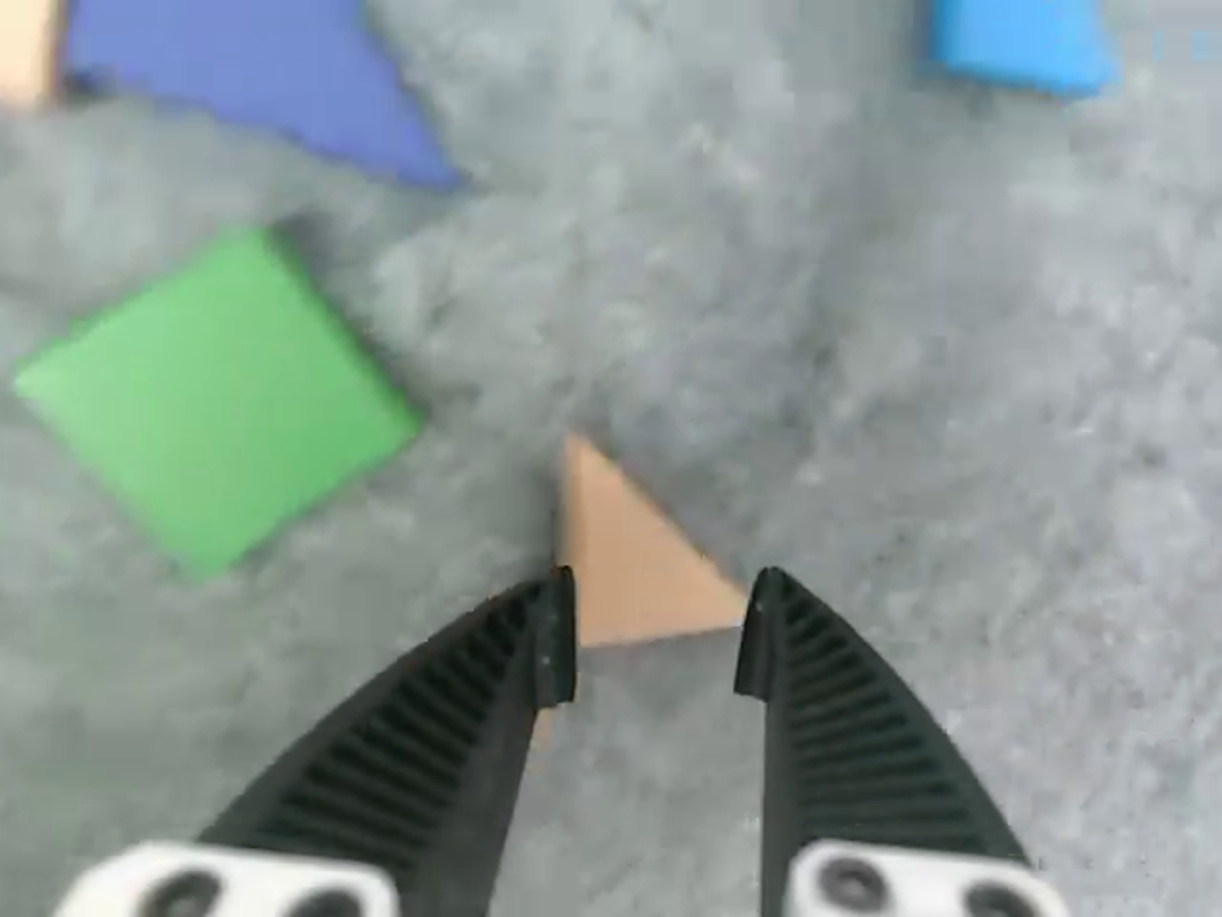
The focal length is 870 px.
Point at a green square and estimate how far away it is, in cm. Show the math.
Pixel: (212, 394)
Edge pixels: (111, 490), (331, 309)
Size in the image = √((331 − 111)² + (490 − 309)²) = 285 px
True size ≈ 3.8 cm
Distance from the camera = focal length × true size ÷ size in the image = 870 × 3.8 ÷ 285 = 11.6 cm
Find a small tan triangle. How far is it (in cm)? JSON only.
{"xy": [623, 554], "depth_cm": 13.9}
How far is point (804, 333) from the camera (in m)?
0.150
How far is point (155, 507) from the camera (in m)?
0.118
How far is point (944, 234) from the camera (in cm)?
15.3
